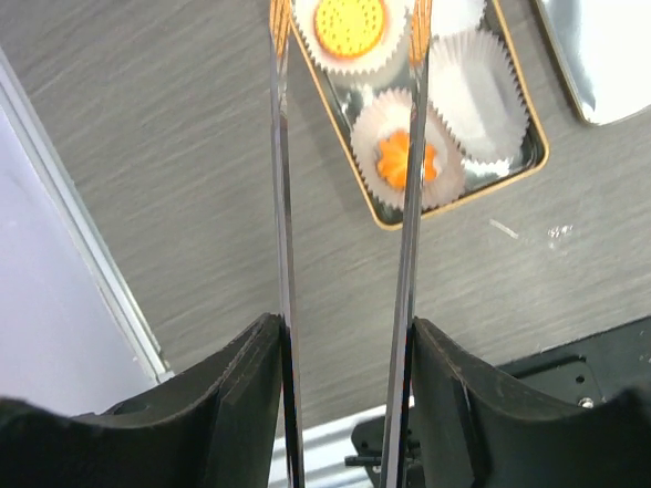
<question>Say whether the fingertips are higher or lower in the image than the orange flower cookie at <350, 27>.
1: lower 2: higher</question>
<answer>1</answer>
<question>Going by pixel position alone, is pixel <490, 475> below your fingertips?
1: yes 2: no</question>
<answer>1</answer>
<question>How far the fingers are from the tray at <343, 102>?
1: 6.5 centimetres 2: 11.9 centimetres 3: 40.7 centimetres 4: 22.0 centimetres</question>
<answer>4</answer>
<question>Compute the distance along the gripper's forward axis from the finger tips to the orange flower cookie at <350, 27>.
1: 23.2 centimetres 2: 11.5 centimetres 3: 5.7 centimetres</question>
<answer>1</answer>
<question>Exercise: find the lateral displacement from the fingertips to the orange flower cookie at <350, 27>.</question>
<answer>0.2 centimetres right</answer>
